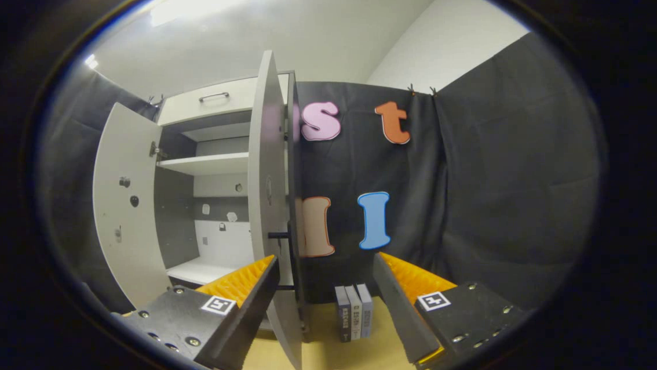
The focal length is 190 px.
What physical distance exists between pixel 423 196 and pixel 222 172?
892 mm

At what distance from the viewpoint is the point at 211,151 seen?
0.730m

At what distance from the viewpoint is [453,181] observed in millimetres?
752

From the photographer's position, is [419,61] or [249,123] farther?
[419,61]

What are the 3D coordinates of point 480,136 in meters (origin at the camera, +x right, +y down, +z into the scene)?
(0.677, -0.237, 0.601)

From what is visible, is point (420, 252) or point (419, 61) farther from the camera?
point (419, 61)

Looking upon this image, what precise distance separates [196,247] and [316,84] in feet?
3.714

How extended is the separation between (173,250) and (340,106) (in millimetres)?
1053

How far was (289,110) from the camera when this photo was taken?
478mm

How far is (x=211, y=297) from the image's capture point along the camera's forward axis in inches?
2.67

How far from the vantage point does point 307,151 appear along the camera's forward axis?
797 mm

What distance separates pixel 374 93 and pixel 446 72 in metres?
0.630

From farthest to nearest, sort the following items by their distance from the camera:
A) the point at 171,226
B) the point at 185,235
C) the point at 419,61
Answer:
the point at 419,61 > the point at 185,235 > the point at 171,226

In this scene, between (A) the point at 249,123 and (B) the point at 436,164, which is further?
(B) the point at 436,164

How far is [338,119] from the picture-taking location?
83.2cm

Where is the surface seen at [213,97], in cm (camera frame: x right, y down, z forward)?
(-38.9, -33.6, 47.8)

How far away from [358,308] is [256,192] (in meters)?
0.495

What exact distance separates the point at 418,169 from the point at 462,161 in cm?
23.0

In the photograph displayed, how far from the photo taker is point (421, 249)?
2.540ft

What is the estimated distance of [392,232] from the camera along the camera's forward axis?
78.5 centimetres

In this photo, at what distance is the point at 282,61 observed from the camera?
1.722 meters

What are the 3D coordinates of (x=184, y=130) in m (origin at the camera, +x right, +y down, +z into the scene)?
(-0.552, -0.235, 0.529)

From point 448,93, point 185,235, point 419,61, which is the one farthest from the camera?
point 419,61
